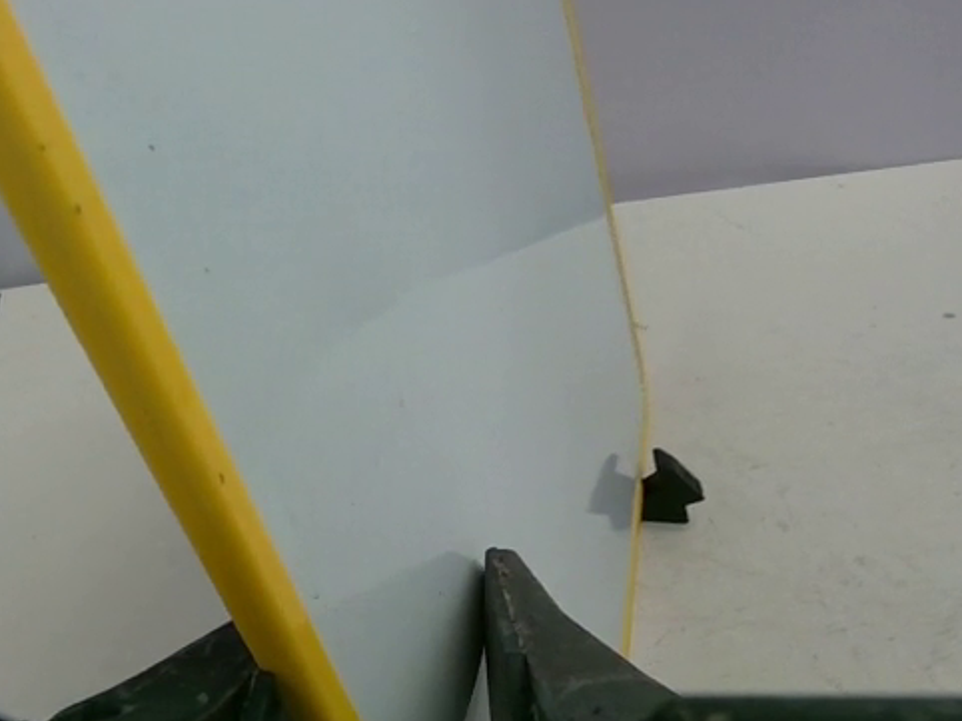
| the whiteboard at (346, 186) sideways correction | 0.01 m left |
